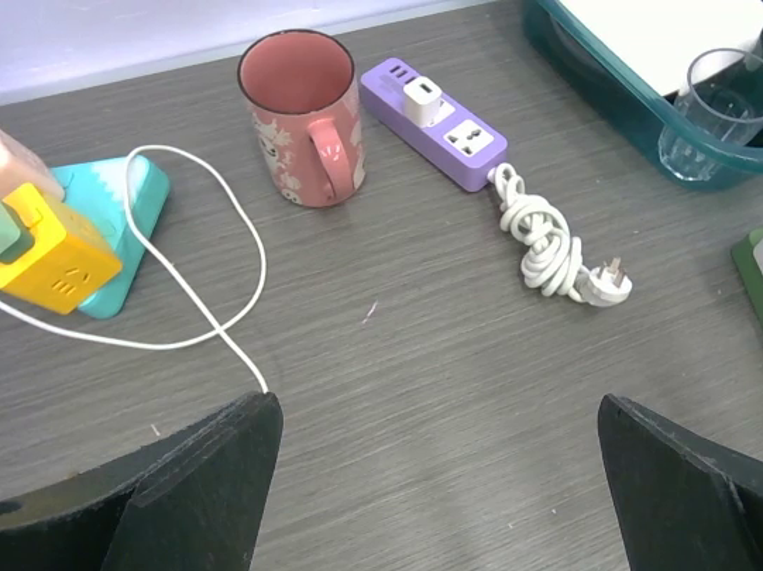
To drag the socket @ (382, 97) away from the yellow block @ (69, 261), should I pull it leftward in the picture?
No.
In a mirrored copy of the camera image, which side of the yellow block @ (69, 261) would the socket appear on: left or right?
Left.
